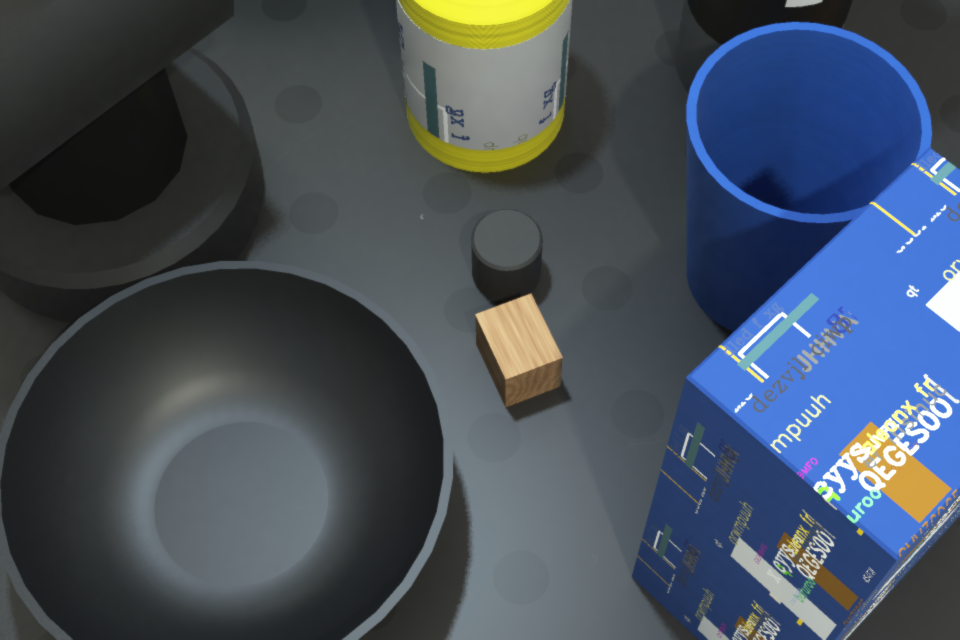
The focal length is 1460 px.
depth to the cylinder at (506, 254) (millimetres): 506
camera range to point (83, 158) (millimetres): 468
camera-to-block at (518, 350) distance (millimetres): 491
point (377, 557) camera range (millimetres): 467
distance between the block at (518, 350) and the cup at (789, 152) (millimetres): 118
the cup at (789, 152) distance from lens (millimetres): 507
